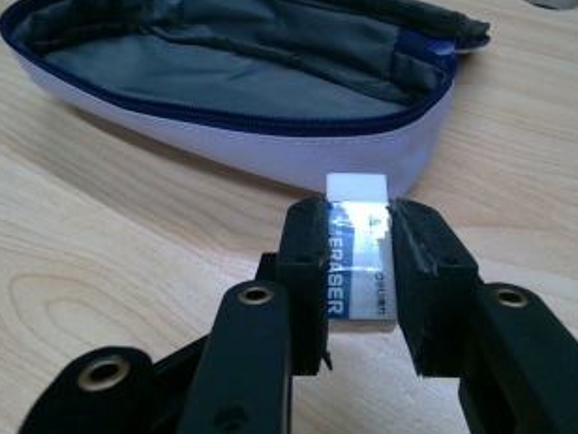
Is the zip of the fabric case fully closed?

No, the case is unzipped and its lining can be seen.

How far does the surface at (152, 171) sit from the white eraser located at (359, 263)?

5.7 inches

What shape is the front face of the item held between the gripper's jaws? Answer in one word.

Rectangular

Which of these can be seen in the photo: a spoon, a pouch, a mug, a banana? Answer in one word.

Pouch

